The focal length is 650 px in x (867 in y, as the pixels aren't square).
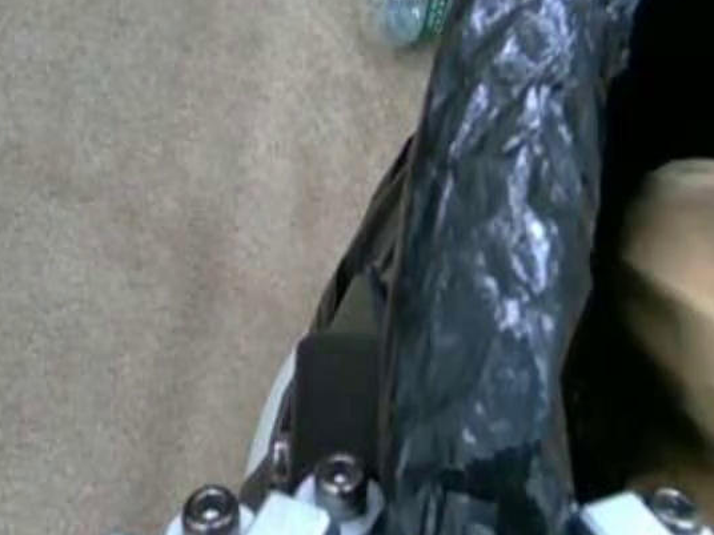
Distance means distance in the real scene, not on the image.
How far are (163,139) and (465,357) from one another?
0.426m

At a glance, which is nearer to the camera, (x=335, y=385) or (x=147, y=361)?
(x=335, y=385)

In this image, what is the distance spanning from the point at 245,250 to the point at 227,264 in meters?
0.016

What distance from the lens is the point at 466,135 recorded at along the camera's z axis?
0.083 metres

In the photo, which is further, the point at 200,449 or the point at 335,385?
the point at 200,449

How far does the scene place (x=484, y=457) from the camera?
0.247ft

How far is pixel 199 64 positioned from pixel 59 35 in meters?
0.099

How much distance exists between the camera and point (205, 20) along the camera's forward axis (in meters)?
0.505

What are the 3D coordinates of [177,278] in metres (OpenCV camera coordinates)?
(-0.123, 0.006, 0.442)

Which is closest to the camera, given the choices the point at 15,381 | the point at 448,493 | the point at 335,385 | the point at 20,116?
the point at 448,493

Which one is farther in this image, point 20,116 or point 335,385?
point 20,116

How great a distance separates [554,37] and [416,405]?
0.039 m

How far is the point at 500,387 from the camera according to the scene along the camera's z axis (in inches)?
3.05

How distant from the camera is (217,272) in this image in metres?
0.452

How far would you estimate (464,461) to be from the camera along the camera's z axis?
7.5 cm

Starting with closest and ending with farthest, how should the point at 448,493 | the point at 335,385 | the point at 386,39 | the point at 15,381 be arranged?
the point at 448,493 < the point at 335,385 < the point at 15,381 < the point at 386,39

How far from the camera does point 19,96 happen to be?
1.453 ft

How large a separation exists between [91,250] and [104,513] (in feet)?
0.428

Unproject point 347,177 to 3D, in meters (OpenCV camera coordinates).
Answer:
(-0.008, -0.051, 0.505)

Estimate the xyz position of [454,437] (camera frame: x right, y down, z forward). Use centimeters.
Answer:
(1.1, 1.5, 7.5)

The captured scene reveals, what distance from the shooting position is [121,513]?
0.389 m

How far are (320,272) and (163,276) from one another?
0.365ft

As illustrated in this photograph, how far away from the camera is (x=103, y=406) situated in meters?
0.404
